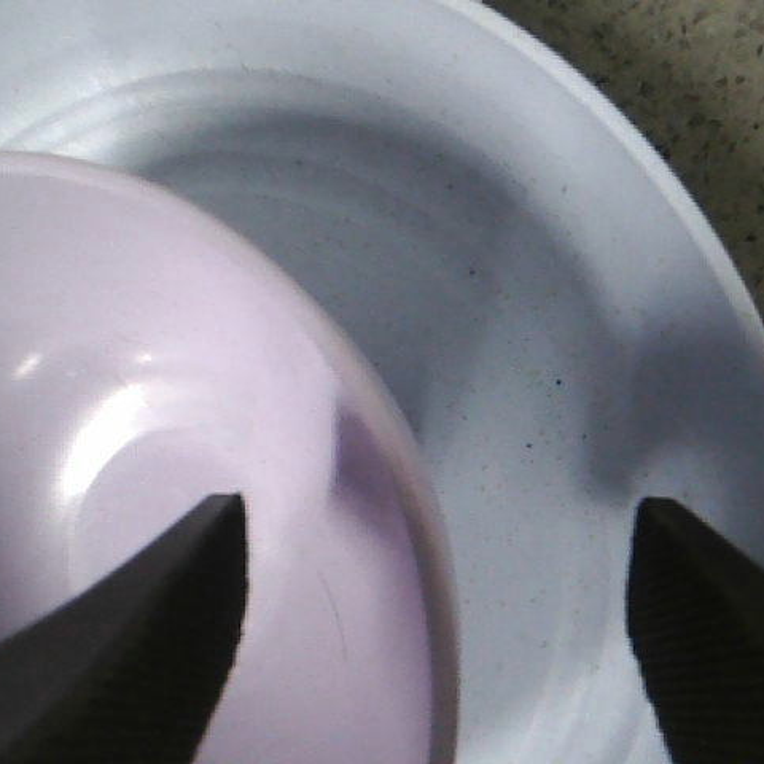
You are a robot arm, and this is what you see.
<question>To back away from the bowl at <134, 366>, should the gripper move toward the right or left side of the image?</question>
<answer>Right.</answer>
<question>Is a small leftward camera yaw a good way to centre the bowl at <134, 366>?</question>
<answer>Yes.</answer>
